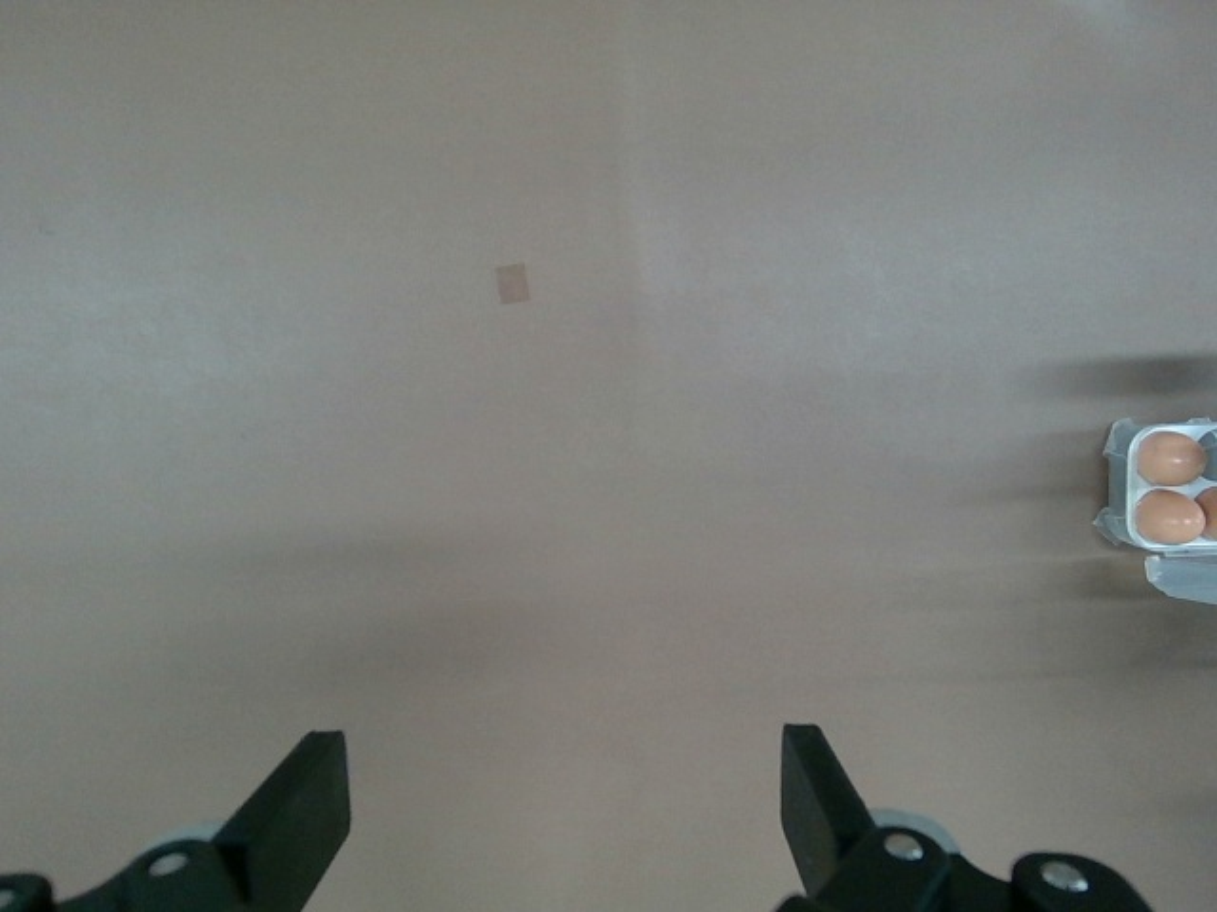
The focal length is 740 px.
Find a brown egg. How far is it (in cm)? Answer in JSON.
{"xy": [1172, 456], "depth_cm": 54.7}
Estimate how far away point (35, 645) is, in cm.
60.8
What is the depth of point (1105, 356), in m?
0.587
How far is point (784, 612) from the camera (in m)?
0.607
